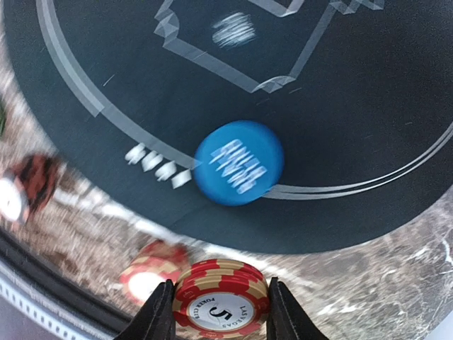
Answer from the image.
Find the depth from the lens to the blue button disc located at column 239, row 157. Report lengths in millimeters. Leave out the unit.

140

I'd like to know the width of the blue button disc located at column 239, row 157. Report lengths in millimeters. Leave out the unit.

55

